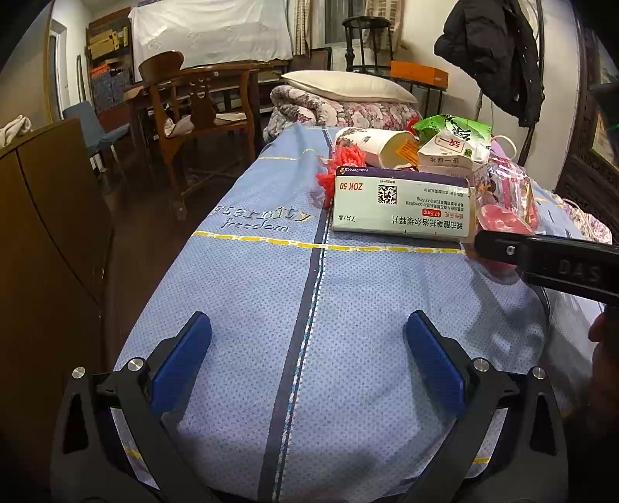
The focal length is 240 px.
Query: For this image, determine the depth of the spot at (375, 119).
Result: 964 mm
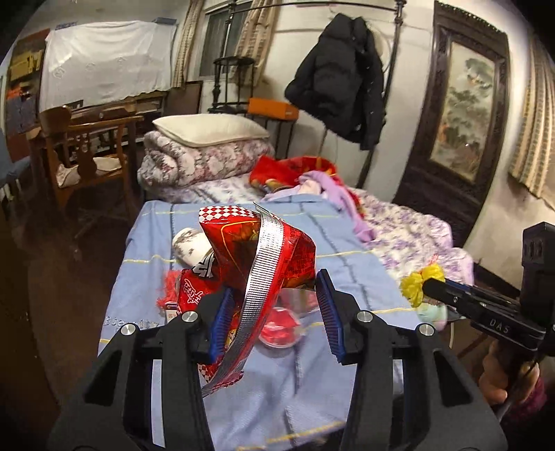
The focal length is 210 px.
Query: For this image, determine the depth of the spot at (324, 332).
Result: 243 mm
